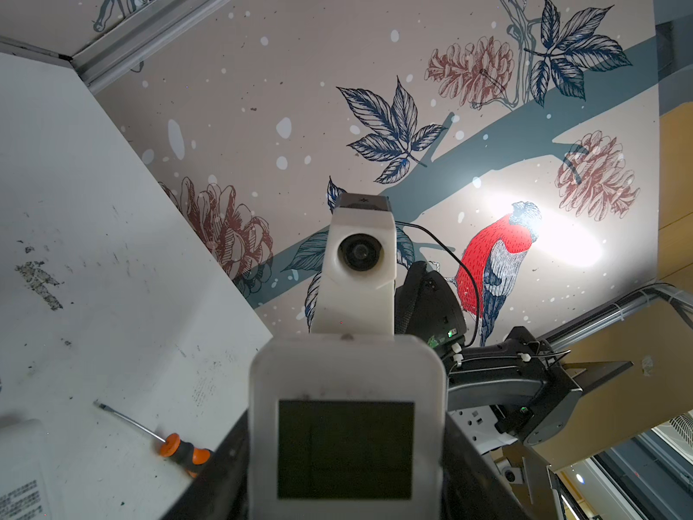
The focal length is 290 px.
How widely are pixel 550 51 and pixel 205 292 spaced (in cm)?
75.3

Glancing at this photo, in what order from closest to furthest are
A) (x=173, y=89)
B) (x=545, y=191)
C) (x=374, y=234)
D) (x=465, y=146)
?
(x=374, y=234)
(x=173, y=89)
(x=465, y=146)
(x=545, y=191)

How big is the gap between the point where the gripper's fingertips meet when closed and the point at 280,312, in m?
0.640

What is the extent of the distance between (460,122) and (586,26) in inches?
10.63

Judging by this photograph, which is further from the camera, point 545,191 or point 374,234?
point 545,191

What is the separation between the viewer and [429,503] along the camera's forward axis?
0.251ft

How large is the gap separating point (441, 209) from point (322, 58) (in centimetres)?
36.9

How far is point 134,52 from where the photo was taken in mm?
482

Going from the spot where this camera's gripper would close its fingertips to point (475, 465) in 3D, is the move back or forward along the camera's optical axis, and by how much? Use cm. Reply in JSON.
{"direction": "back", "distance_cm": 3.3}

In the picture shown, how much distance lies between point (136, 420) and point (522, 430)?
442 millimetres

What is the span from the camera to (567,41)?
54.6 cm

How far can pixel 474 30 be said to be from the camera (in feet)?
1.725

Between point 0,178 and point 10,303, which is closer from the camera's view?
point 10,303

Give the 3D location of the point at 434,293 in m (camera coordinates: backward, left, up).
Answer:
(-0.242, -0.072, -0.026)

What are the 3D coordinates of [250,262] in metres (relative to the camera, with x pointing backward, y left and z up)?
(-0.653, 0.216, -0.005)

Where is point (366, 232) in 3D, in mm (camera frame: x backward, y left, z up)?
(-125, -9, 11)

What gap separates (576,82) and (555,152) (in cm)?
12.4

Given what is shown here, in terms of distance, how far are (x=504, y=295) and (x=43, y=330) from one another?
84.4 centimetres

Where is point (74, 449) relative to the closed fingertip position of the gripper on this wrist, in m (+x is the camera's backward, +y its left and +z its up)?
(-0.134, 0.211, -0.089)

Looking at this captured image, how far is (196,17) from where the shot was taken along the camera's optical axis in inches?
18.84

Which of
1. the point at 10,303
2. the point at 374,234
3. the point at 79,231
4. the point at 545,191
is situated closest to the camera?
the point at 374,234

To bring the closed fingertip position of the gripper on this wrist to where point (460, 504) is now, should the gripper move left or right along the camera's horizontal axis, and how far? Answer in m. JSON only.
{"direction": "right", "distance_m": 0.025}

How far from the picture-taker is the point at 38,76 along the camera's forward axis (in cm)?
35.9

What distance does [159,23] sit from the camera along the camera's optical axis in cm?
46.7

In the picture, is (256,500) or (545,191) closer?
(256,500)

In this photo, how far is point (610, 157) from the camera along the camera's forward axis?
643 millimetres

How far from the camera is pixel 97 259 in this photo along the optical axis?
1.058ft
